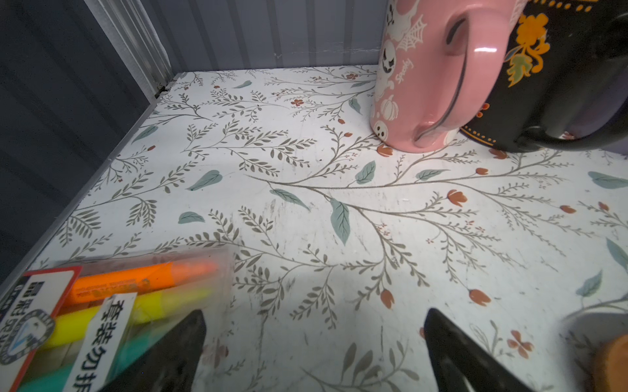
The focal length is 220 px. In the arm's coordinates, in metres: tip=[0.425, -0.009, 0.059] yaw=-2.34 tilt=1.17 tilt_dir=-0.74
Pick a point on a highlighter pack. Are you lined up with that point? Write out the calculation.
Highlighter pack: pixel (138, 308)
Spot straight below the gripper: (317, 343)
Gap right in the picture ≈ -0.102 m
Gap up in the picture ≈ 0.015 m
Picture right, in the arm's axes = (cos(yaw), sin(yaw)) = (cos(-2.34), sin(-2.34)) = (-0.696, -0.718)
Picture up, in the arm's axes = (-sin(yaw), cos(yaw)) = (0.718, -0.696)
Move = gap right * picture right + gap up * picture up = -0.102 * (-0.696, -0.718) + 0.015 * (0.718, -0.696) = (0.082, 0.063) m
Goal = tip + move = (0.425, -0.009) + (0.082, 0.063) = (0.507, 0.054) m
Distance to move = sqrt(0.082^2 + 0.063^2) = 0.103 m
Lined up (within 0.02 m)? 0.103 >= 0.02, so no
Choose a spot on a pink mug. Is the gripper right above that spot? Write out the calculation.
Pink mug: pixel (445, 38)
Spot straight below the gripper: (317, 343)
Gap right in the picture ≈ 0.090 m
Gap up in the picture ≈ 0.139 m
Picture right, in the arm's axes = (cos(yaw), sin(yaw)) = (cos(-2.34), sin(-2.34)) = (-0.696, -0.718)
Picture up, in the arm's axes = (-sin(yaw), cos(yaw)) = (0.718, -0.696)
Move = gap right * picture right + gap up * picture up = 0.090 * (-0.696, -0.718) + 0.139 * (0.718, -0.696) = (0.037, -0.161) m
Goal = tip + move = (0.425, -0.009) + (0.037, -0.161) = (0.462, -0.170) m
Distance to move = sqrt(0.037^2 + (-0.161)^2) = 0.165 m
Lined up (within 0.02 m)? 0.165 >= 0.02, so no
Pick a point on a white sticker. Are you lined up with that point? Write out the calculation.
White sticker: pixel (108, 324)
Spot straight below the gripper: (317, 343)
Gap right in the picture ≈ -0.115 m
Gap up in the picture ≈ 0.007 m
Picture right, in the arm's axes = (cos(yaw), sin(yaw)) = (cos(-2.34), sin(-2.34)) = (-0.696, -0.718)
Picture up, in the arm's axes = (-sin(yaw), cos(yaw)) = (0.718, -0.696)
Move = gap right * picture right + gap up * picture up = -0.115 * (-0.696, -0.718) + 0.007 * (0.718, -0.696) = (0.085, 0.078) m
Goal = tip + move = (0.425, -0.009) + (0.085, 0.078) = (0.510, 0.069) m
Distance to move = sqrt(0.085^2 + 0.078^2) = 0.115 m
Lined up (within 0.02 m)? 0.115 >= 0.02, so no
